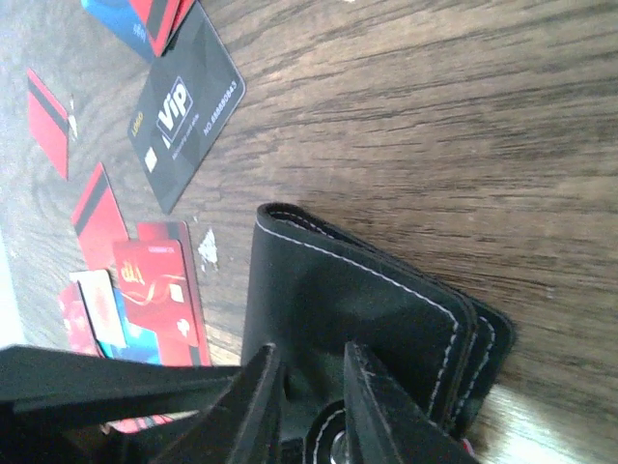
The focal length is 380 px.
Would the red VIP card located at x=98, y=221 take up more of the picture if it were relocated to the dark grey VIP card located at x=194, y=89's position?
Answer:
yes
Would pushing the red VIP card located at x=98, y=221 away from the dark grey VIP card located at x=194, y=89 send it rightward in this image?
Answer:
no
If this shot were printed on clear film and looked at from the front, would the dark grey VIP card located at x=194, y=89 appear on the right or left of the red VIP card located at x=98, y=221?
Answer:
right
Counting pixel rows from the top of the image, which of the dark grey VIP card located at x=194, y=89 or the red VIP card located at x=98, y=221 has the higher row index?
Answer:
the red VIP card
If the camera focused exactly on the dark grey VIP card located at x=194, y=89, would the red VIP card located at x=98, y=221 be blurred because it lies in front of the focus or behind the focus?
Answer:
behind the focus
